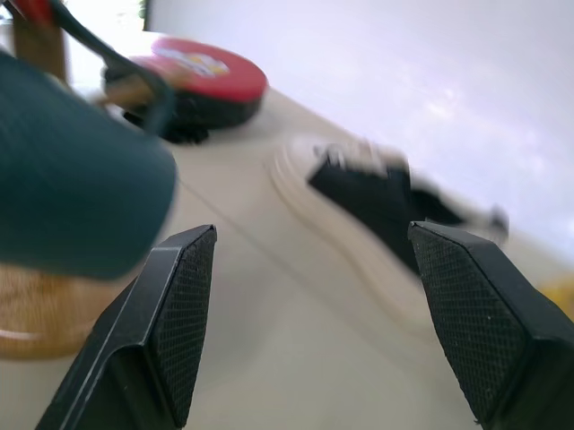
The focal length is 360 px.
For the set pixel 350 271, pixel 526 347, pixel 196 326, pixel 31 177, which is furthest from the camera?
pixel 350 271

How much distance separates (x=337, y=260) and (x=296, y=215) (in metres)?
0.069

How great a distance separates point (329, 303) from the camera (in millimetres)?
307

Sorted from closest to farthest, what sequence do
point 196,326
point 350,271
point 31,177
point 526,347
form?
point 526,347 < point 196,326 < point 31,177 < point 350,271

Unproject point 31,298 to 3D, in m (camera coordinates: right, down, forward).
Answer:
(-0.157, 0.053, 0.219)

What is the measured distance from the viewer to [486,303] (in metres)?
0.067

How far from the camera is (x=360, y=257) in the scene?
337 mm

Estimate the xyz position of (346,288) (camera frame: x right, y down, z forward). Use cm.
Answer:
(5.9, 6.9, 32.7)

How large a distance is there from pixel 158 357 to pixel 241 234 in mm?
283

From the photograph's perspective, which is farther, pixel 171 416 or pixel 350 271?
pixel 350 271

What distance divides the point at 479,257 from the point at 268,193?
0.340m

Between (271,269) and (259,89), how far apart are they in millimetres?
279

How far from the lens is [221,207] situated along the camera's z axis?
36.4 cm

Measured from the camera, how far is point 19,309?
0.693 feet

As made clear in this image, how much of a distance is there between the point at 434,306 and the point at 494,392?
2.6 cm

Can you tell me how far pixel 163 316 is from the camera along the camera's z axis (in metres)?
0.062

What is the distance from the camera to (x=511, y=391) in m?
0.062

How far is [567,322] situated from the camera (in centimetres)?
5.9

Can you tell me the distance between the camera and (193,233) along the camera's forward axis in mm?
91

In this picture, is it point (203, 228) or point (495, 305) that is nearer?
point (495, 305)

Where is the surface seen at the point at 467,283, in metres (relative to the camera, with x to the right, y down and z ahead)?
(0.038, 0.014, 0.073)

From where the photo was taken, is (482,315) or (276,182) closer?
(482,315)
